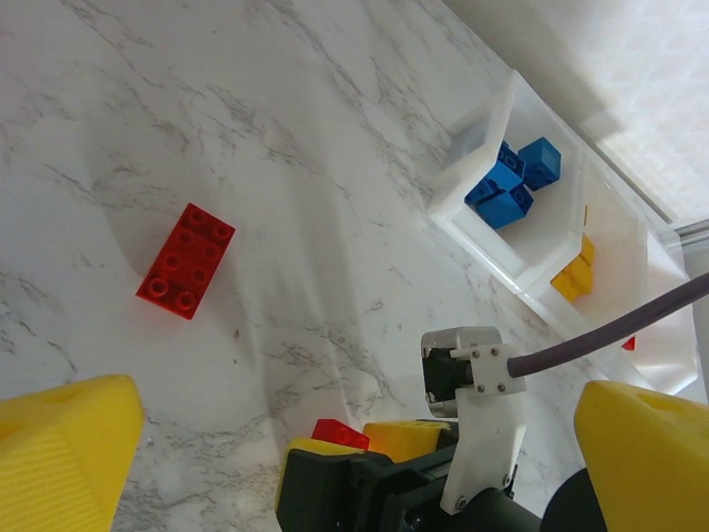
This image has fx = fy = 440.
From one end to the other, the longer red lego at (x=175, y=283) is roughly 6.1 centimeters.
The real-world width of the longer red lego at (x=175, y=283) is close to 3.0 centimeters.
Along the camera's viewing axis, the blue brick at (x=543, y=157) is 43.2 centimeters out.
The z-distance from the camera to the longer red lego at (x=175, y=283) is 23.8 centimeters.
